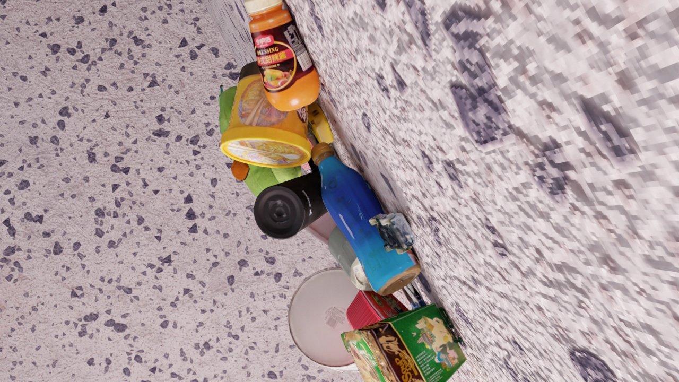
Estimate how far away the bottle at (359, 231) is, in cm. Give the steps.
Edges: (320, 143), (401, 288)
True size across the line of sight ≈ 21.4 cm
Size in the image = √((401 - 320)² + (288 - 143)²) = 166 px
Focal length ≈ 490 px
Depth = focal length · true size / size in the image = 490 · 21.4 / 166 = 63.2 cm
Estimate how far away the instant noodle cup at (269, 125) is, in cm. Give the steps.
Edges: (256, 61), (256, 165)
True size across the line of sight ≈ 14.0 cm
Size in the image = 165 - 61 = 104 px
Depth = focal length · true size / size in the image = 490 · 14.0 / 104 = 66.0 cm
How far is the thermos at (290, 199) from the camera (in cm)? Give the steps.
Edges: (255, 221), (320, 181)
True size across the line of sight ≈ 11.1 cm
Size in the image = √((320 - 255)² + (221 - 181)²) = 76 px
Depth = focal length · true size / size in the image = 490 · 11.1 / 76 = 71.6 cm
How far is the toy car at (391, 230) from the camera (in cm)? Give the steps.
Edges: (379, 214), (402, 253)
True size across the line of sight ≈ 4.9 cm
Size in the image = √((402 - 379)² + (253 - 214)²) = 45 px
Depth = focal length · true size / size in the image = 490 · 4.9 / 45 = 53.4 cm
